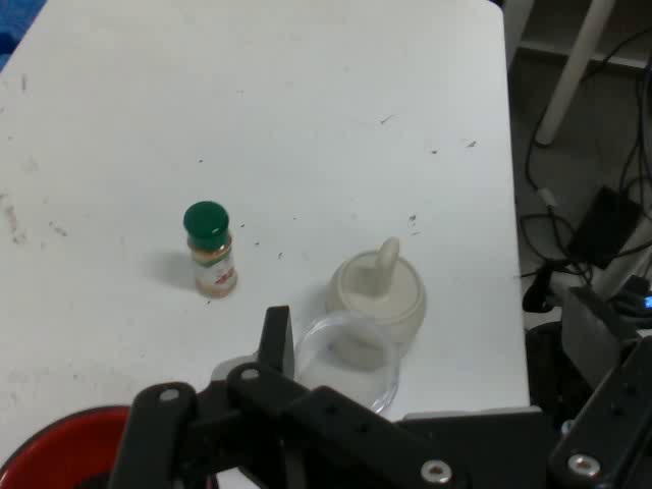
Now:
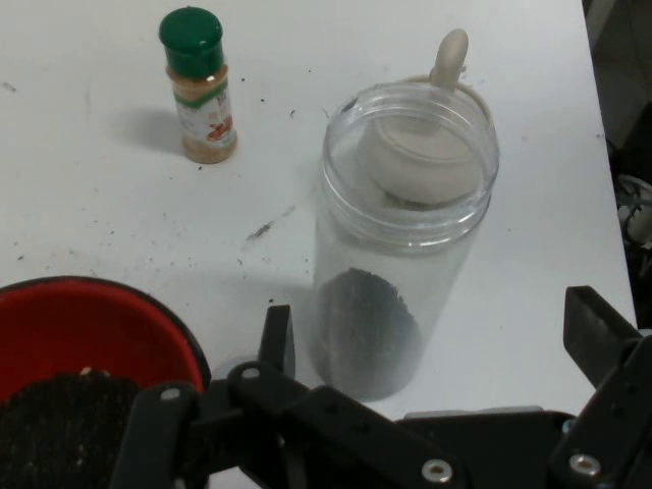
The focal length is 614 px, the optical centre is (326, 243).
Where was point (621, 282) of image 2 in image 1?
[521, 400]
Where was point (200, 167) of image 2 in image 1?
[208, 301]
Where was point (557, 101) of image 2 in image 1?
[484, 246]
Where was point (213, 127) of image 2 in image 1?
[220, 277]
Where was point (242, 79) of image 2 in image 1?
[242, 226]
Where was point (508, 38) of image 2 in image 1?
[450, 189]
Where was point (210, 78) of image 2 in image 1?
[219, 249]
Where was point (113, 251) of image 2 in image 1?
[142, 371]
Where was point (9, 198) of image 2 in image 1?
[64, 327]
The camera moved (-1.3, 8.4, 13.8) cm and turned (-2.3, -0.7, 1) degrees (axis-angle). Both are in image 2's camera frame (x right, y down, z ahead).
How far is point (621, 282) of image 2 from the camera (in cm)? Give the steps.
In image 1: (521, 400)
Lens distortion: small
Corrected for the turn = (521, 400) rotated by (2.3, 0.7, -1) degrees = (530, 371)
Disparity in x = 530 - 621 = -91 px
Pixels from centre = 530 - 326 = 204 px
Depth = (focal length * move right - pixels from centre * move ahead) / disparity = (614 * (-1.3) - 204 * 13.8) / (-91) = (-798.2 - 2815.2) / (-91) = -3613.4 / (-91) = 39.7 cm
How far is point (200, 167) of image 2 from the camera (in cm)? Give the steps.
In image 1: (208, 301)
Lens distortion: small
Corrected for the turn = (208, 301) rotated by (2.3, 0.7, -1) degrees = (217, 278)
Disparity in y = 278 - 167 = 111 px
Pixels from centre = 278 - 243 = 35 px
Depth = (focal length * move down - pixels from centre * move ahead) / disparity = (614 * 8.4 - 35 * 13.8) / 111 = (5157.6 - 483) / 111 = 4674.6 / 111 = 42.1 cm
